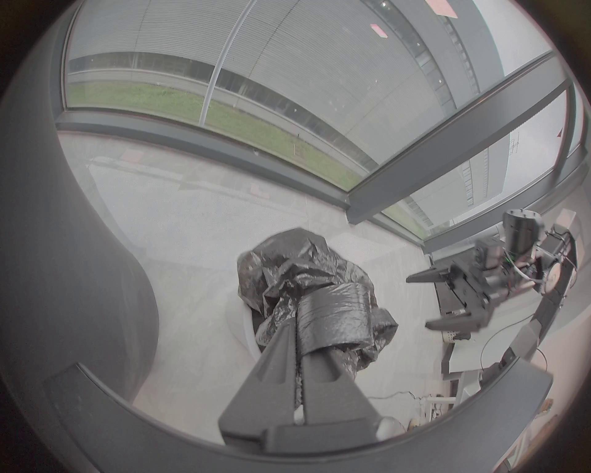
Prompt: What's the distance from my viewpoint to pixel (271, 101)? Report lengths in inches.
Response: 16.3 in

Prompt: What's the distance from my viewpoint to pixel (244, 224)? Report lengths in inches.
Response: 18.7 in

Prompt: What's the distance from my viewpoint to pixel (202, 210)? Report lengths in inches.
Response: 16.3 in

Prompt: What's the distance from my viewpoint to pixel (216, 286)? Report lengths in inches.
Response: 14.2 in

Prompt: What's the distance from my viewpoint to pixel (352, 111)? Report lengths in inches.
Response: 17.4 in

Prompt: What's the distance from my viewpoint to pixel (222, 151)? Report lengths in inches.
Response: 18.3 in

